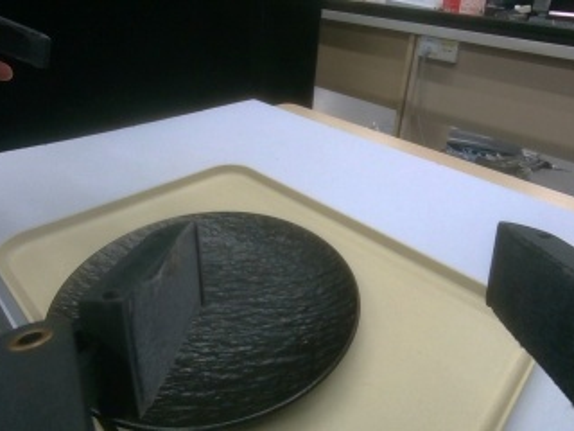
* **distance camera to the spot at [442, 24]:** 112.0 centimetres
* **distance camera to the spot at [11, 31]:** 29.5 centimetres
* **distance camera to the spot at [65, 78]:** 67.4 centimetres
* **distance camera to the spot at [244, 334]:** 26.7 centimetres
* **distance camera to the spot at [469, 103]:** 117.1 centimetres
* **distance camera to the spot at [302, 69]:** 105.8 centimetres
